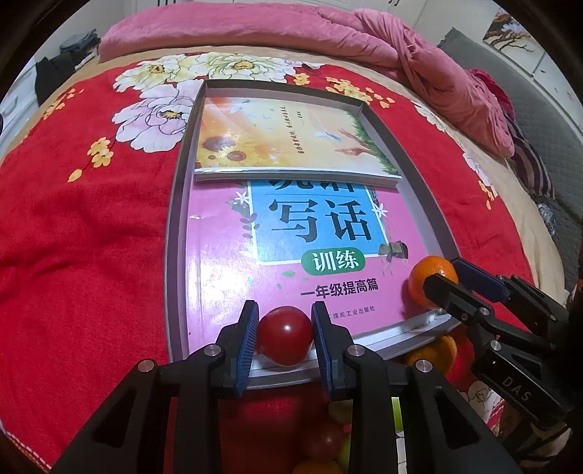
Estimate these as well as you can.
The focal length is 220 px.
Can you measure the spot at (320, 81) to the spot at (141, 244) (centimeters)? 36.0cm
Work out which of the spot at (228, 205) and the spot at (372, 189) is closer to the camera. The spot at (228, 205)
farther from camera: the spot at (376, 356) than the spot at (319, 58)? No
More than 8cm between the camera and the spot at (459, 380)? Yes
